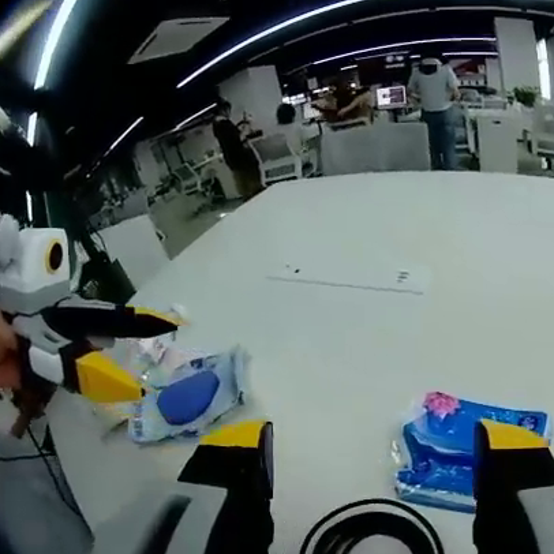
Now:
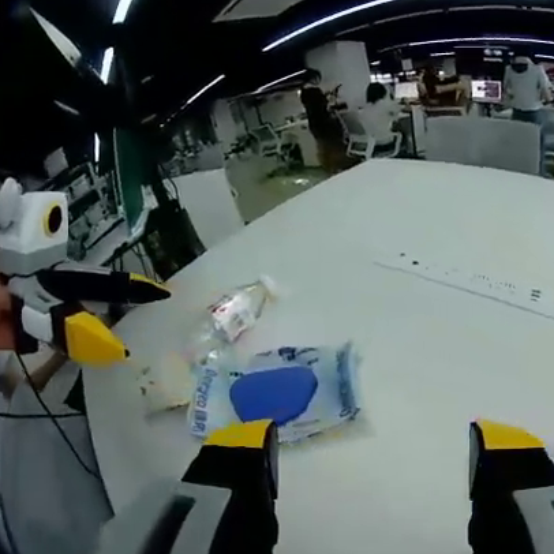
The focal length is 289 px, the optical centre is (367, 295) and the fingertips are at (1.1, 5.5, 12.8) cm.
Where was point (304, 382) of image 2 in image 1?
[208, 383]
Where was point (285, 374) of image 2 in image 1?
[194, 380]
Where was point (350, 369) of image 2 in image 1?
[238, 365]
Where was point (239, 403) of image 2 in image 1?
[165, 409]
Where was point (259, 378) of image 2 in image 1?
[177, 387]
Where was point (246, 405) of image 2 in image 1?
[170, 410]
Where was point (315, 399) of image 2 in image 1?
[217, 394]
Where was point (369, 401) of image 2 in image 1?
[258, 389]
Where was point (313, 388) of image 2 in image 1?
[215, 386]
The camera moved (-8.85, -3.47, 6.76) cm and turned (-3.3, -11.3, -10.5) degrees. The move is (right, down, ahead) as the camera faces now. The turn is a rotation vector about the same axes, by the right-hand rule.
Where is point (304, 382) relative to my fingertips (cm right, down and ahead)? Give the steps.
Match in image 1: (208, 383)
Lens distortion: too large to triangulate
Depth by eye ≈ 30.5 cm
Right of the camera ≈ -6.9 cm
Down from the camera ≈ 9.7 cm
Offset = (right, down, depth) - fingertips = (-6.9, 9.7, 30.5) - (1.1, 5.5, 12.8) = (-8.0, 4.2, 17.7) cm
Would the fingertips close on that exact spot? no
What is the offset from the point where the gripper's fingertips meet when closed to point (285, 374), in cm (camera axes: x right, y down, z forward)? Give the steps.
Match in image 1: (194, 380)
Lens distortion: too large to triangulate
Depth by eye ≈ 31.7 cm
Right of the camera ≈ -9.5 cm
Down from the camera ≈ 9.2 cm
Offset = (right, down, depth) - fingertips = (-9.5, 9.2, 31.7) - (1.1, 5.5, 12.8) = (-10.6, 3.7, 18.9) cm
Would the fingertips close on that exact spot? no
